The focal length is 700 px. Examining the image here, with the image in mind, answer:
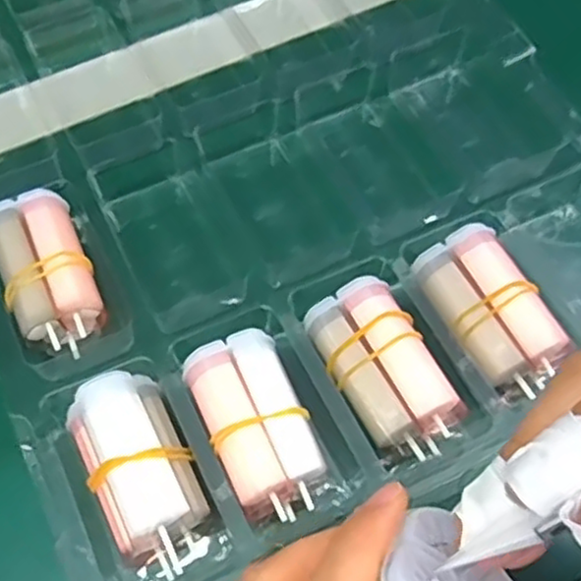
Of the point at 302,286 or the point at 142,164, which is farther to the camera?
the point at 142,164

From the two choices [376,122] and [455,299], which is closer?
[455,299]

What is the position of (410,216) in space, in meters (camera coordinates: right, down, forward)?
(0.055, -0.034, 0.333)

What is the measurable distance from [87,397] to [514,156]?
23.2 centimetres

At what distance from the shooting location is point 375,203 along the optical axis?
1.107 feet

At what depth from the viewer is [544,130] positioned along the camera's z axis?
35.7 centimetres

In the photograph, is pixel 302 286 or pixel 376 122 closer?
pixel 302 286

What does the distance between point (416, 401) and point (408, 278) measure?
56 millimetres

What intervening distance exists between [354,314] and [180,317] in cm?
7.9

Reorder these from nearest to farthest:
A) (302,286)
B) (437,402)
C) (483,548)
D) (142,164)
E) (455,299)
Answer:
(483,548) < (437,402) < (455,299) < (302,286) < (142,164)

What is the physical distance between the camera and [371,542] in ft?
0.58

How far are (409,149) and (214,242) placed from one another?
0.11m

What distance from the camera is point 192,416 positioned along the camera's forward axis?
0.26m

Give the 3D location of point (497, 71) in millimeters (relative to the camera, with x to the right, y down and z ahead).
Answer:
(101, -106, 357)

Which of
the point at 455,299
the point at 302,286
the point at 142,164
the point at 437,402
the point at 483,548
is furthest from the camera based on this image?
the point at 142,164

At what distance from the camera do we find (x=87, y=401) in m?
0.25

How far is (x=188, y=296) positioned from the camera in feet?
1.02

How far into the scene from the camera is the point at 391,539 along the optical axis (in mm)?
178

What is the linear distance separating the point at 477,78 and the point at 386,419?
7.68 inches

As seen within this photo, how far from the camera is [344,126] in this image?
0.36 metres

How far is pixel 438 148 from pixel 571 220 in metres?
0.07

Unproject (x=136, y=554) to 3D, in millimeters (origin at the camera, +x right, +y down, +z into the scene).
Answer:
(-53, 92, 234)

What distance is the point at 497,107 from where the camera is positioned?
35.8 cm
